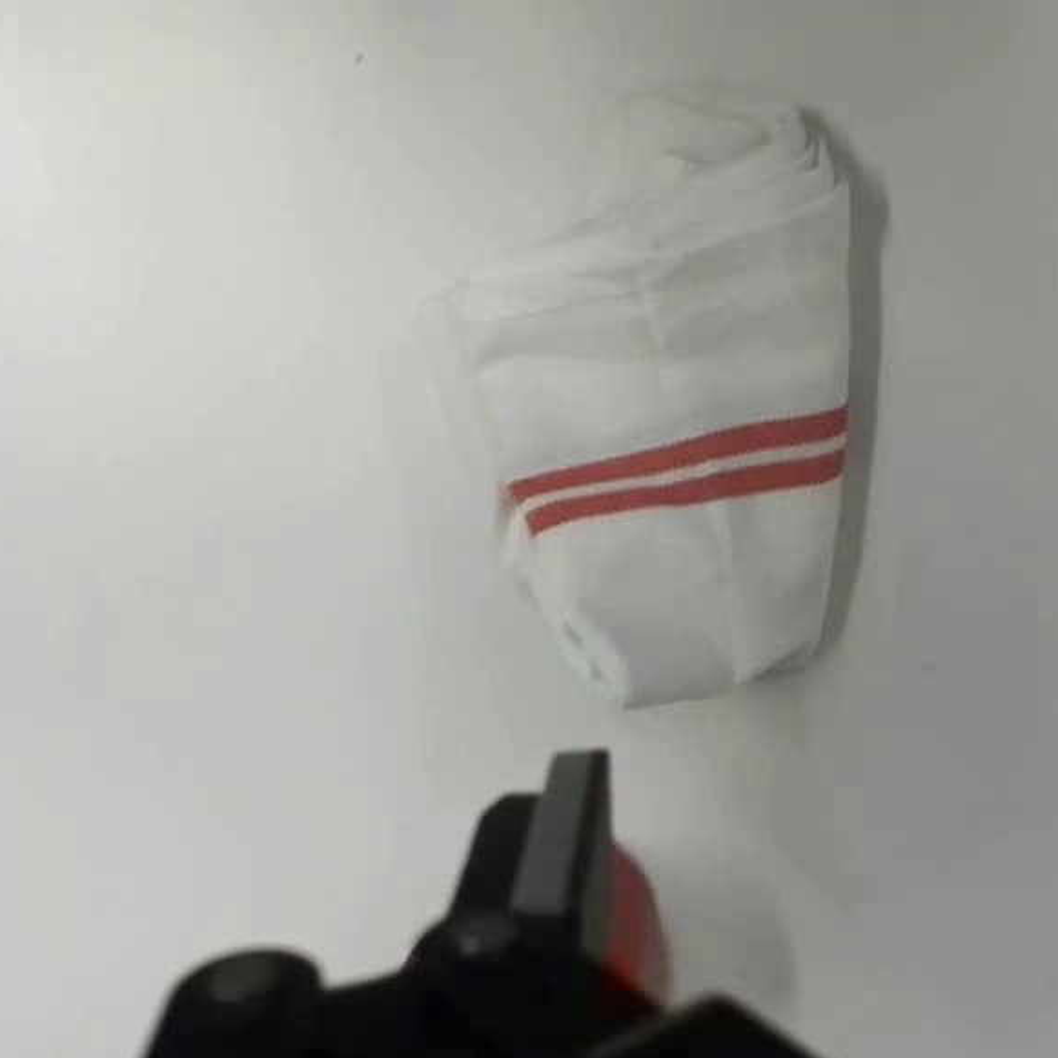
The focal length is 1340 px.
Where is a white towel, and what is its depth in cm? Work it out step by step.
Location: (649, 339)
Endpoints: (639, 99), (639, 703)
Apparent span = 703 - 99 = 604 px
Physical span ≈ 20.7 cm
Distance from the camera = focal length * physical span / apparent span = 1340 * 20.7 / 604 = 45.9 cm
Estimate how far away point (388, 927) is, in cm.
56.1
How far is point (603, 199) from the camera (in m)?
0.459
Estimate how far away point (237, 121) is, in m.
0.467
